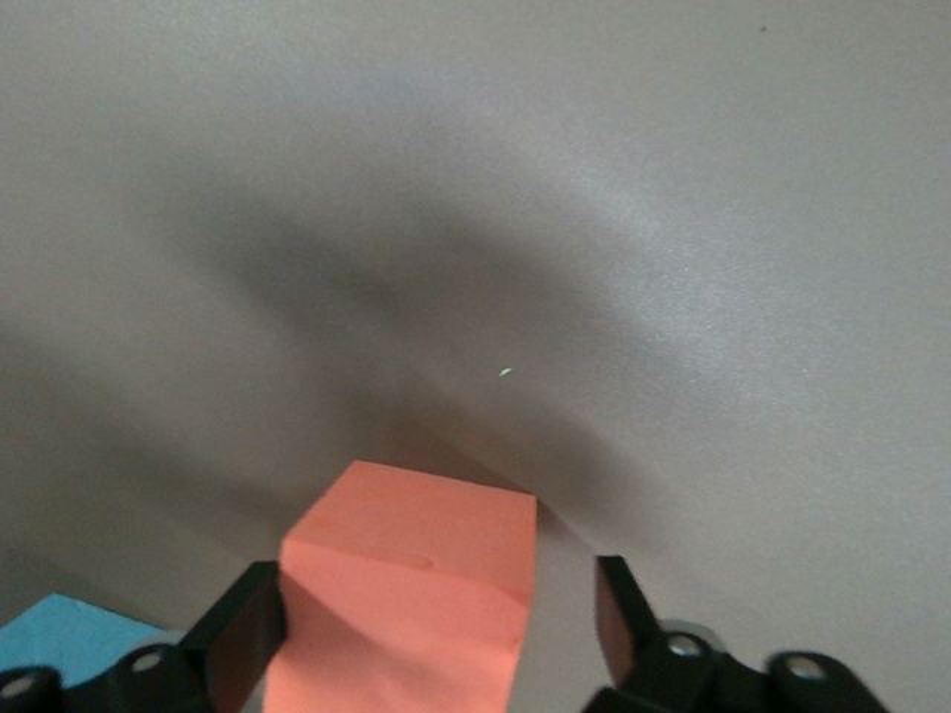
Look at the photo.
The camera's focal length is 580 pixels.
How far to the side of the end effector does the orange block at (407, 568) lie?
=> 6 mm left
